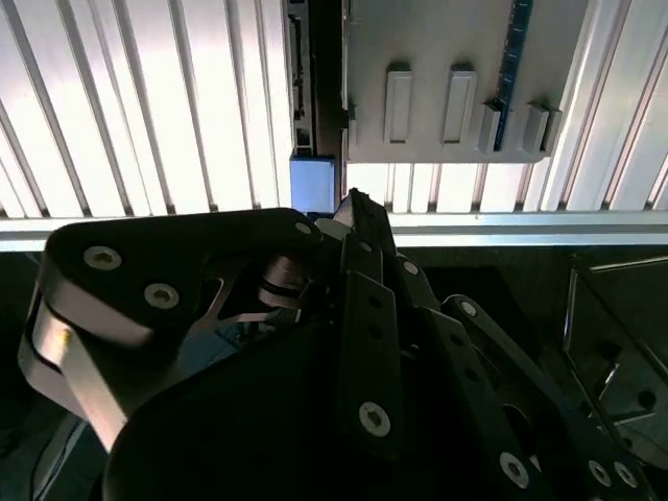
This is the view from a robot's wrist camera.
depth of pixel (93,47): 30.6 cm
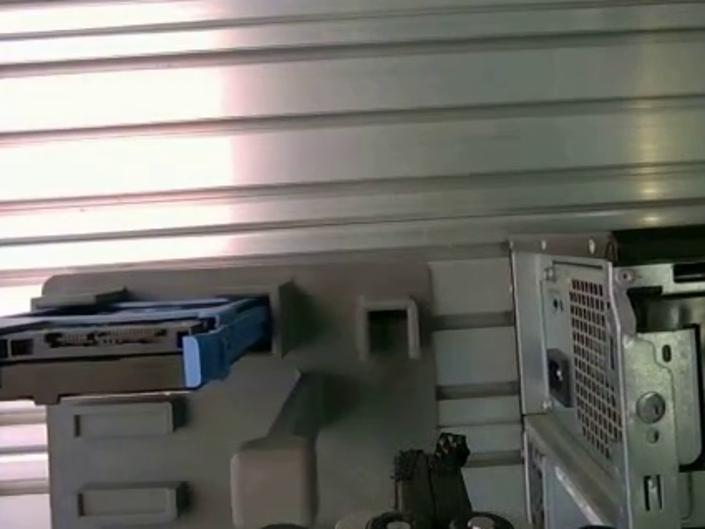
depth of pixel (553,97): 36.8 cm
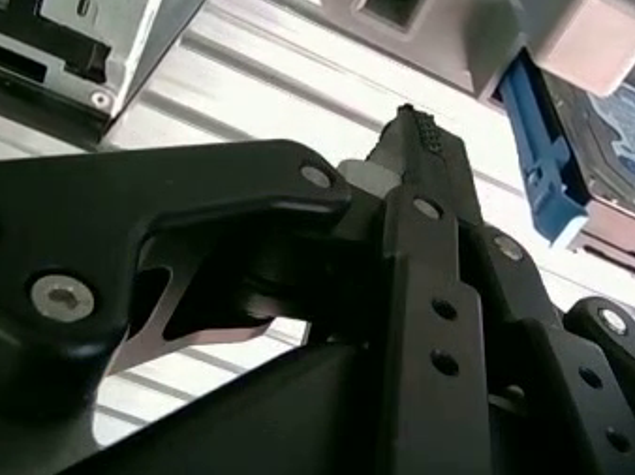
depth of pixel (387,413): 7.4 cm
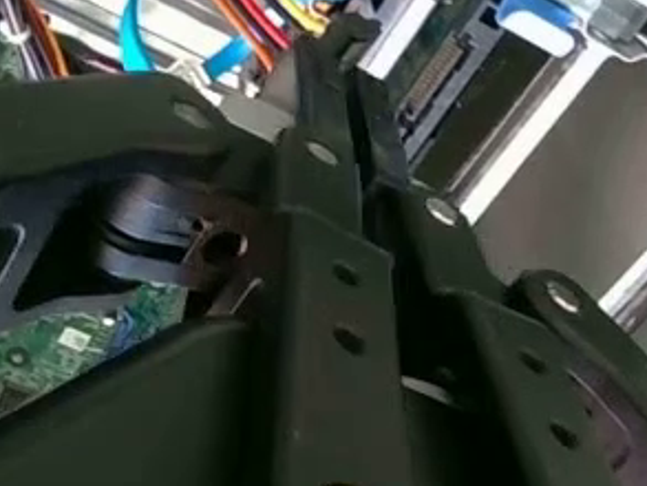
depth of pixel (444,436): 9.2 cm
